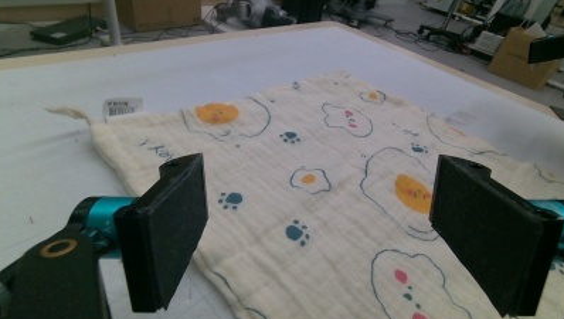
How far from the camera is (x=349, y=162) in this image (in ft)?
0.816

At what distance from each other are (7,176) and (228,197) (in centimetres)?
13.2

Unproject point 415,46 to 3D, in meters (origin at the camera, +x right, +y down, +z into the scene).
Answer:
(1.269, -1.075, 2.866)

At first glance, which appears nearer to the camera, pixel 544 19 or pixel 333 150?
pixel 333 150

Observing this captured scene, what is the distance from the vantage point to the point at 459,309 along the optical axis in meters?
0.162

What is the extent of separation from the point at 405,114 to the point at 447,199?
0.872 ft

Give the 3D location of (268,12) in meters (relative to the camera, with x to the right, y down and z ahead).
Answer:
(-0.101, -1.116, 2.317)

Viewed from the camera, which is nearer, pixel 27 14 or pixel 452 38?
pixel 27 14

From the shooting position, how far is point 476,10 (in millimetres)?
3447

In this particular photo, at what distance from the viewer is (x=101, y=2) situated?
165.0 cm

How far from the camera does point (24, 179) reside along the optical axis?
18.7 centimetres

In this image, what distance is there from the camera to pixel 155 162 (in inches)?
8.46

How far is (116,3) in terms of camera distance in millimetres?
2107

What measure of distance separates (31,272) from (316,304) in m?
0.127

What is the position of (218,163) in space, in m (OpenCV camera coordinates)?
(-0.045, 0.003, 0.224)

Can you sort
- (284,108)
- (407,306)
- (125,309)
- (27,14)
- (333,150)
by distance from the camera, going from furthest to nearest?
(27,14) > (284,108) > (333,150) > (407,306) > (125,309)

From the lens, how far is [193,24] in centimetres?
236.0

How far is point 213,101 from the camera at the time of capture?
0.292 m

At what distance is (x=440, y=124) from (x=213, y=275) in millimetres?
285

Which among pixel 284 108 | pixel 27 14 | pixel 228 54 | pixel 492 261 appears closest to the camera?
pixel 492 261

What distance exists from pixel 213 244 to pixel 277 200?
5.2cm

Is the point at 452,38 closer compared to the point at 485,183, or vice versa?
the point at 485,183

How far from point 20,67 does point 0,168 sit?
150 mm
